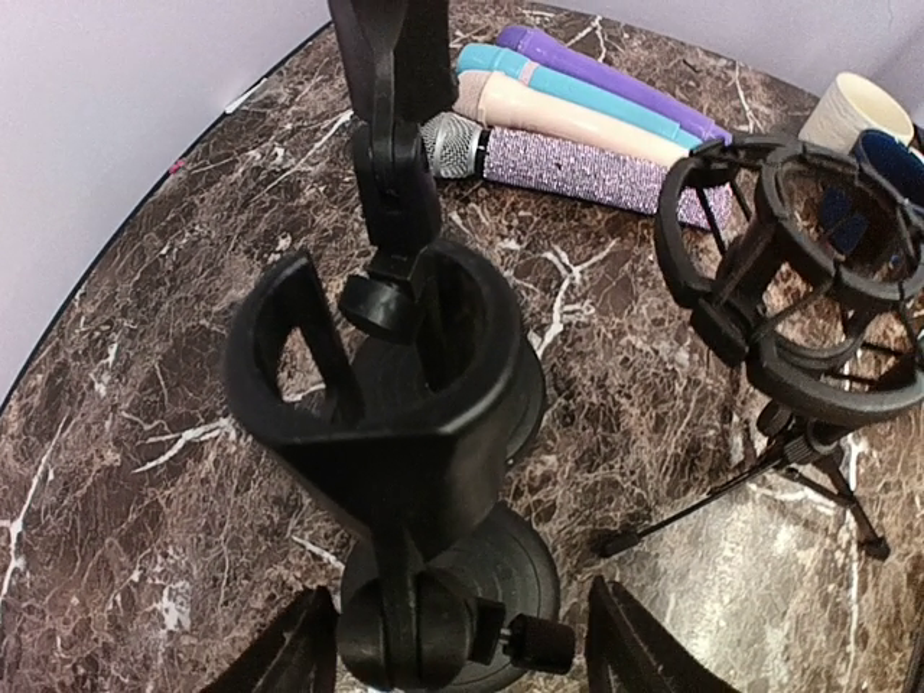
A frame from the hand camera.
Camera frame question: should the TCP go up or down to point at the microphone near [511, 158]? Tell me briefly.
=> Looks like up.
How far in front of the end effector tip, along its axis, is the microphone near [511, 158] in mm? Tell me briefly.
=> 291 mm forward.
For alignment with the microphone near [511, 158], what lateral step should the arm take in mm? Tell me briefly.
=> 39 mm right to line up with the microphone near [511, 158].
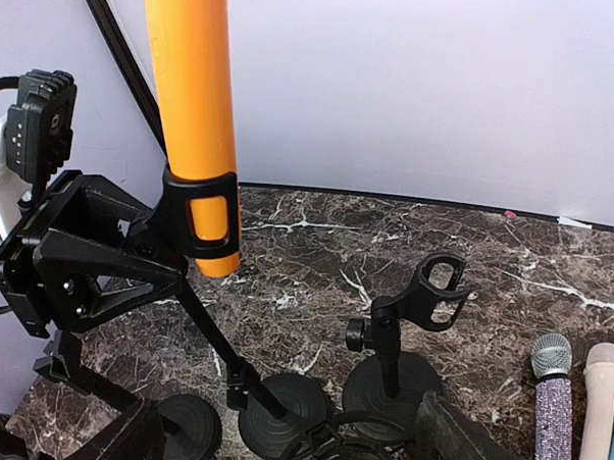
Camera frame question: should the TCP go up or down to point at the freed orange microphone near [189, 32]? Tell me briefly.
=> Looks like up.
How far in front of the end effector tip, along its axis, is the purple microphone near [551, 358] in mm? Tell me briefly.
=> 142 mm forward.
For alignment with the purple microphone near [551, 358], what lateral step should the arm take in mm? Tell me briefly.
=> 275 mm right to line up with the purple microphone near [551, 358].
